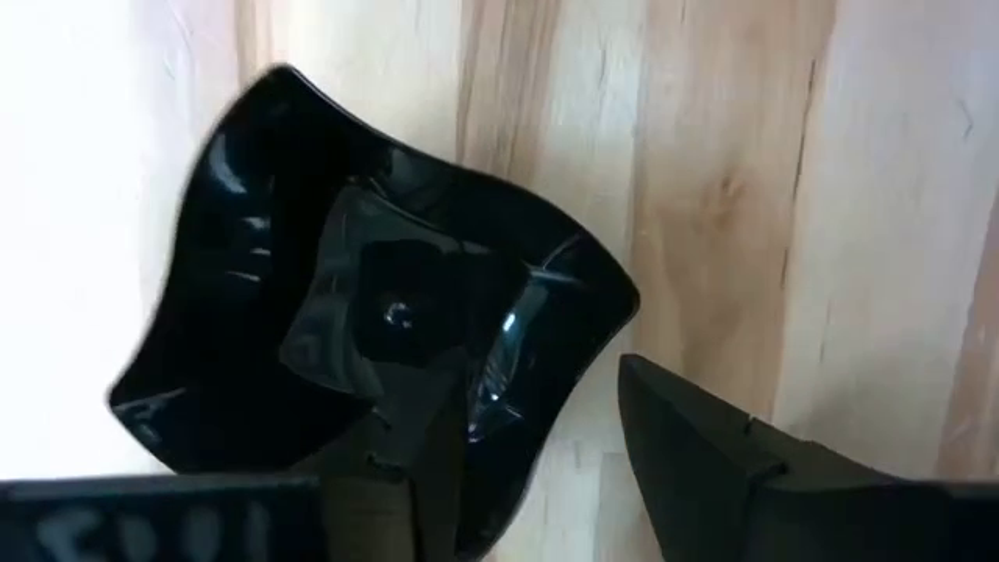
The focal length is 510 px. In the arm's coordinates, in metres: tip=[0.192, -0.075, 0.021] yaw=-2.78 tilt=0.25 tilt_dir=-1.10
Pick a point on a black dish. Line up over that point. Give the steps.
Black dish: at (391, 288)
Spot straight below the gripper: (547, 358)
Offset right in the image ≈ -0.037 m
Offset up in the image ≈ 0.017 m
Image right, in the arm's axes = (cos(yaw), sin(yaw)) = (cos(-2.78), sin(-2.78)) = (-0.935, -0.354)
Image up, in the arm's axes = (-sin(yaw), cos(yaw)) = (0.354, -0.935)
Move = offset right * image right + offset up * image up = -0.037 * (-0.935, -0.354) + 0.017 * (0.354, -0.935) = (0.041, -0.003) m
New position = tip + move = (0.192, -0.075) + (0.041, -0.003) = (0.233, -0.078) m
Distance to move = sqrt(0.041^2 + (-0.003)^2) = 0.041 m
Lined up before moving (within 0.02 m)? 0.041 >= 0.02, so no
